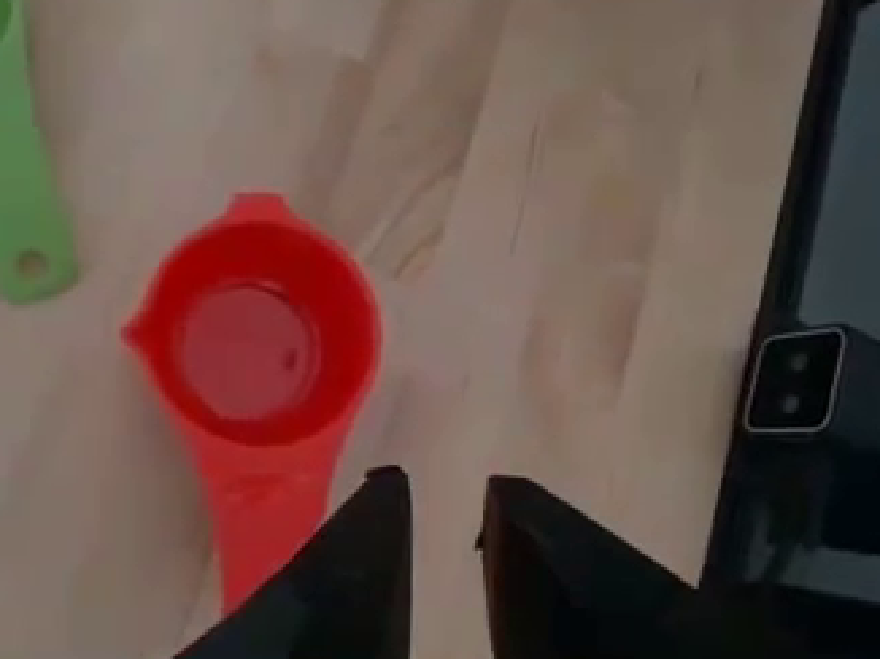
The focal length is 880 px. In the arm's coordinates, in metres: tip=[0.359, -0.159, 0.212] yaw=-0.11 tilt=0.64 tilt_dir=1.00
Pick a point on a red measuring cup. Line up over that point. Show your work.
Red measuring cup: pixel (252, 333)
Where the gripper would land: (236, 544)
Error right in the picture: about 0.007 m
Error up in the picture: about 0.075 m
Picture right, in the arm's axes = (cos(yaw), sin(yaw)) = (cos(-0.11), sin(-0.11)) = (0.994, -0.110)
Picture up, in the arm's axes = (-sin(yaw), cos(yaw)) = (0.110, 0.994)
Move = error right * picture right + error up * picture up = 0.007 * (0.994, -0.110) + 0.075 * (0.110, 0.994) = (0.015, 0.074) m
New position = tip + move = (0.359, -0.159) + (0.015, 0.074) = (0.374, -0.085) m
Length of the move = sqrt(0.015^2 + 0.074^2) = 0.076 m
Lined up before the move (within 0.02 m)? 0.076 >= 0.02, so no
